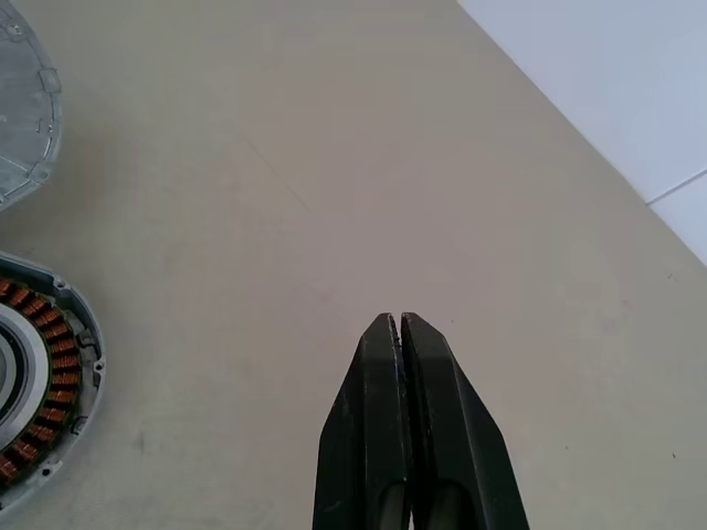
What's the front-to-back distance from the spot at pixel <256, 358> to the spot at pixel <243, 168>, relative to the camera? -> Estimated 6 centimeters.
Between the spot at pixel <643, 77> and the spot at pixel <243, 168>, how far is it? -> Roughly 36 centimeters.
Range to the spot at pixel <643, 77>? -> Looks like 38 centimeters.
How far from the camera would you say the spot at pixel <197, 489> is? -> Around 16 centimeters.
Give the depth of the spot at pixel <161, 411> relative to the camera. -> It's 17 centimeters away.
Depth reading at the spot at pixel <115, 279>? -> It's about 19 centimeters away.
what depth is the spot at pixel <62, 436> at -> Approximately 16 centimeters.
